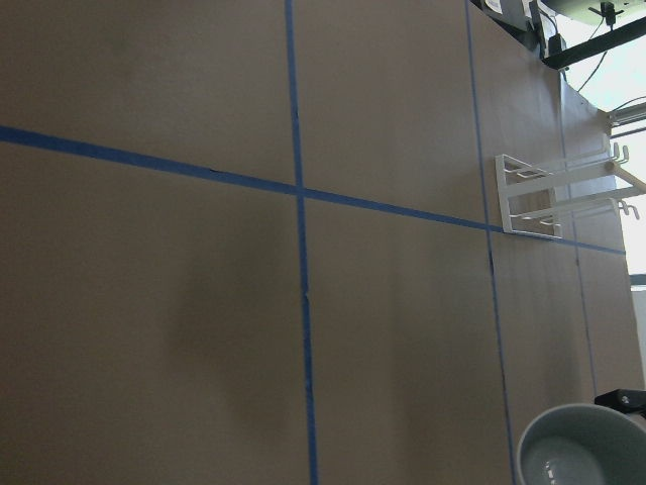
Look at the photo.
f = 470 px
The depth of pixel column 74, row 434 is 11.9 in.
Measured in 3D, the distance from pixel column 426, row 331 to pixel column 284, row 234 is 9.8 in.
distance from pixel column 74, row 434 to pixel column 349, row 405 is roughly 10.3 in
The distance from the camera to pixel column 343, row 257 is 19.8 in.
Of pixel column 349, row 405 and pixel column 571, row 161, the one in front from the camera's view is pixel column 349, row 405.
Pixel column 426, row 331 sits 23.2 in from the camera.
In the comparison between pixel column 619, row 112 and pixel column 284, row 234, the closer to the camera is pixel column 284, row 234.
